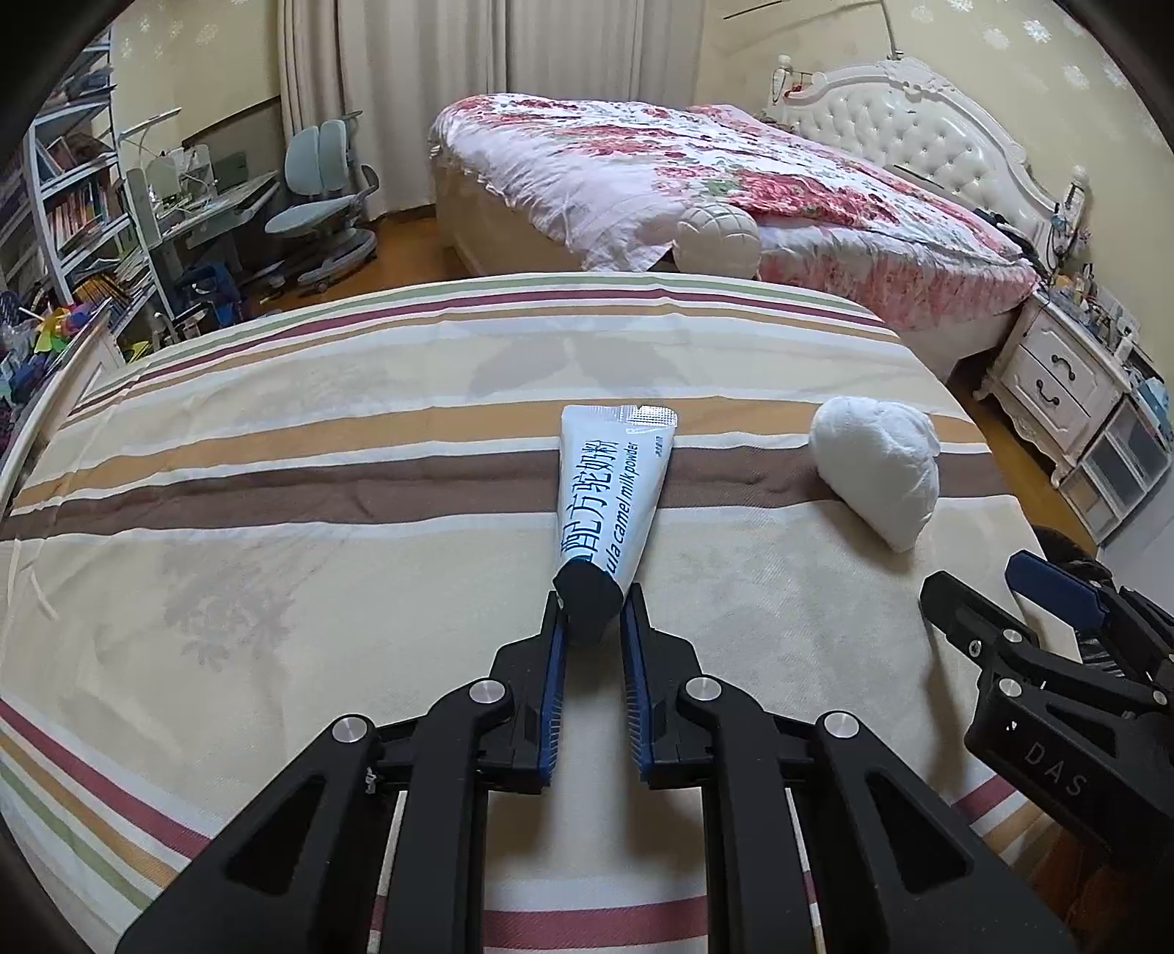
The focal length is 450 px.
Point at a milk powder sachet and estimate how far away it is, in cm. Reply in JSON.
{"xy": [613, 494], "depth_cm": 12.9}
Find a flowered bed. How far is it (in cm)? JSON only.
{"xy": [734, 177], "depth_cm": 49.6}
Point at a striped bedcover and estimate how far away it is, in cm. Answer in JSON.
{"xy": [294, 456], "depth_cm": 16.7}
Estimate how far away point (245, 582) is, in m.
0.128
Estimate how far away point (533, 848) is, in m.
0.087
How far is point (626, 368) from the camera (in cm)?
20.6
